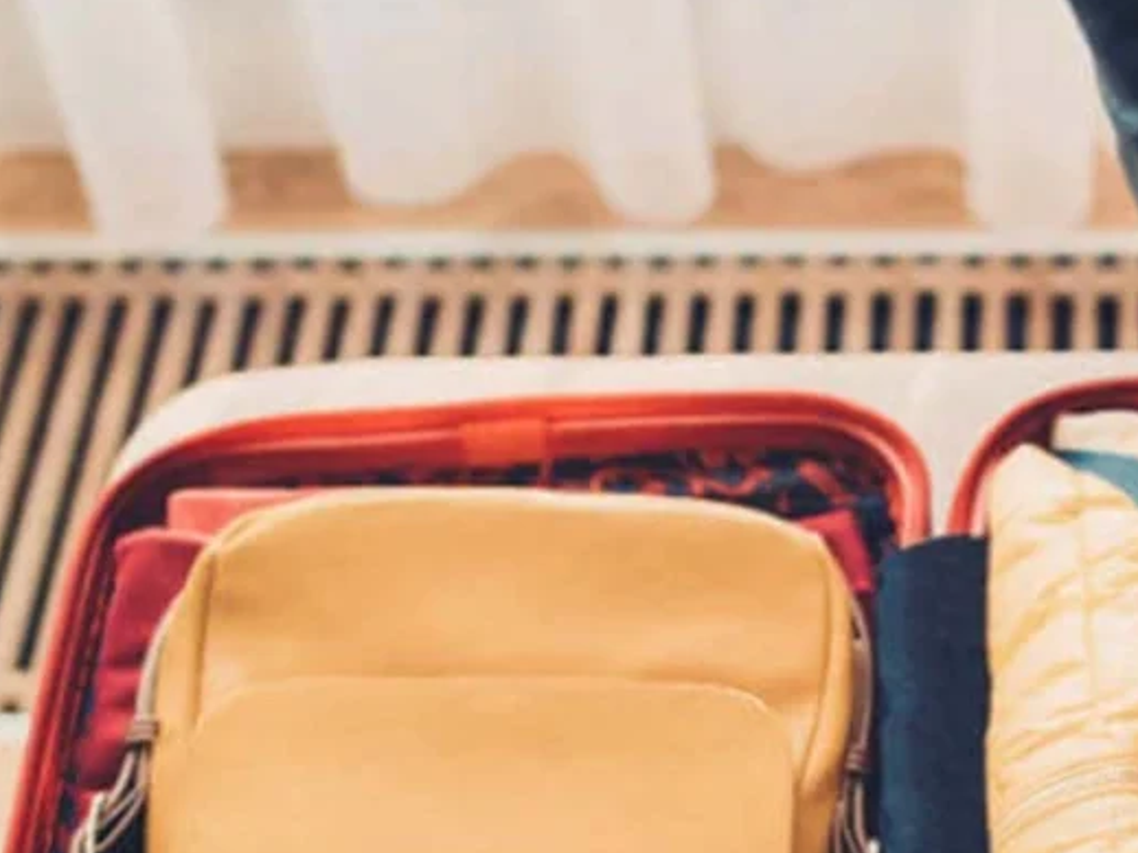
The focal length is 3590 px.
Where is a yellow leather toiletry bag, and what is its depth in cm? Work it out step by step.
Location: (496, 751)
Endpoints: (93, 805), (867, 731)
Size in the image = √((867 − 93)² + (805 − 731)²) = 778 px
Physical size ≈ 27.3 cm
Depth = focal length × physical size ÷ size in the image = 3590 × 27.3 ÷ 778 = 126.0 cm
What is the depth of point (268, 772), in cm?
125.1
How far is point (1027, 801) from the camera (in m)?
1.243
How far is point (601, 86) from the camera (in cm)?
165.6
